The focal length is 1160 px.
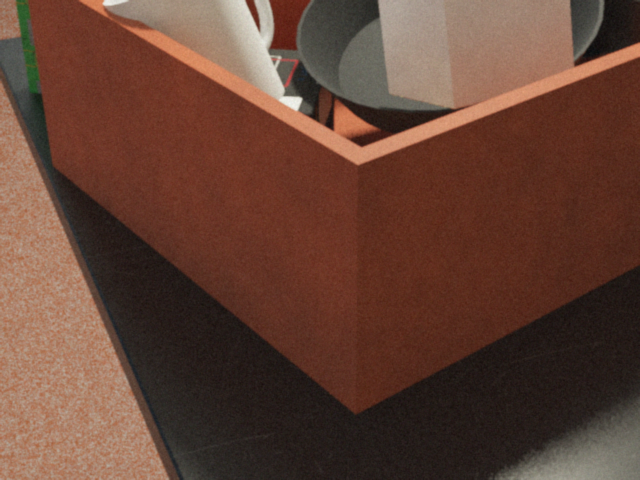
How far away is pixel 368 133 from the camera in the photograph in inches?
39.43

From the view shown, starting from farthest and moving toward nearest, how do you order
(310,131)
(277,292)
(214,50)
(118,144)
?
(118,144) > (214,50) > (277,292) > (310,131)

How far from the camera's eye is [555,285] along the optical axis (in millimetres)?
771

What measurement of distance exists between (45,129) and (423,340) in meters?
0.467

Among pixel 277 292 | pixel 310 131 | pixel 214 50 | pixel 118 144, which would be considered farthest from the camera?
pixel 118 144

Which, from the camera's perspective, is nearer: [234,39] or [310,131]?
[310,131]

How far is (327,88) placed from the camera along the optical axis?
2.848ft

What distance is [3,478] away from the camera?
1613mm

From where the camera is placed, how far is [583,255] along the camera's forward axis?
77.7 centimetres

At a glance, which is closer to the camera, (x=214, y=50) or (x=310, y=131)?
(x=310, y=131)

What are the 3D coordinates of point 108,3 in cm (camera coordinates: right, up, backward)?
(-14.6, 16.3, -79.7)

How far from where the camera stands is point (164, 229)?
2.715 feet

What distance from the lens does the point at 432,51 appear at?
0.782 meters

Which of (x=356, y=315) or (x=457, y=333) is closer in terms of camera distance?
(x=356, y=315)

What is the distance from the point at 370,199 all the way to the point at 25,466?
3.791 feet

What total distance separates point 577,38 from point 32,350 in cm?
121.0

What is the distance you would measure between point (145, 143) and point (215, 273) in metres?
0.105

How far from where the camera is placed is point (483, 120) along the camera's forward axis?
65.2 centimetres

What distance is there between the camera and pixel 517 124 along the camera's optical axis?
67.3 centimetres

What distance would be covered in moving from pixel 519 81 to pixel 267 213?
0.709ft

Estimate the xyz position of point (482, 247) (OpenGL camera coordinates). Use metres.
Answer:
(0.099, -0.005, -0.703)

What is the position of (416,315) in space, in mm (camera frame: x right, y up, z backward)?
(58, -45, -691)

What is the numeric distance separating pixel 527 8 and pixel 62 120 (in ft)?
1.222
